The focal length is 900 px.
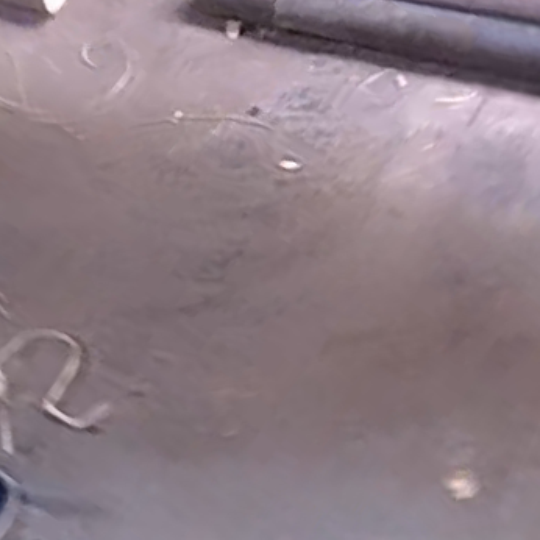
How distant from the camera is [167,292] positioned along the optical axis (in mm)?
1074

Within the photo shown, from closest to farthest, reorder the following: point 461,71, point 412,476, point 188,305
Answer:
point 412,476, point 188,305, point 461,71

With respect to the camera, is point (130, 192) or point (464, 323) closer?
point (464, 323)

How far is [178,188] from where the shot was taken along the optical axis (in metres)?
1.154

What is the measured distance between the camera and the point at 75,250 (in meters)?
1.121

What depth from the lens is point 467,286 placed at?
1.037 metres

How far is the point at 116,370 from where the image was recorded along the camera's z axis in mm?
1037

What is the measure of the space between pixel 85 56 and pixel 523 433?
30.94 inches

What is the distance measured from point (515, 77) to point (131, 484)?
0.692 meters

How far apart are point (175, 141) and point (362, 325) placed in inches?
14.49

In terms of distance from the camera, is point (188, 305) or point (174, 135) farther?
point (174, 135)

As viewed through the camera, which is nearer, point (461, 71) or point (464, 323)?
point (464, 323)

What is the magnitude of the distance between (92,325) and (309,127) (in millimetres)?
382

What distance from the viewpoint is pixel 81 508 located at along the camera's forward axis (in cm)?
96.7

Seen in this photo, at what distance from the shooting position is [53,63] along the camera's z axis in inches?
50.76

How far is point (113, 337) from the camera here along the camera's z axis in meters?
1.058

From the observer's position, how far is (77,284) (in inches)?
43.29

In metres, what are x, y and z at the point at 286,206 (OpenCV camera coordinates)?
(0.021, -0.081, 1.130)

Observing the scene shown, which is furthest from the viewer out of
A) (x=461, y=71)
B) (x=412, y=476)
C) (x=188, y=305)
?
(x=461, y=71)

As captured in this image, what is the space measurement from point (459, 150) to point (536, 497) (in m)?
0.441

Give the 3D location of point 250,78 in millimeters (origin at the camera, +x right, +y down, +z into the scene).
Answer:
(-27, -268, 1240)

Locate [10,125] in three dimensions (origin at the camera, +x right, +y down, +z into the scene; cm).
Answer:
(-35.3, -19.9, 123.1)

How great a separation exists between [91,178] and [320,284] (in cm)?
33.9
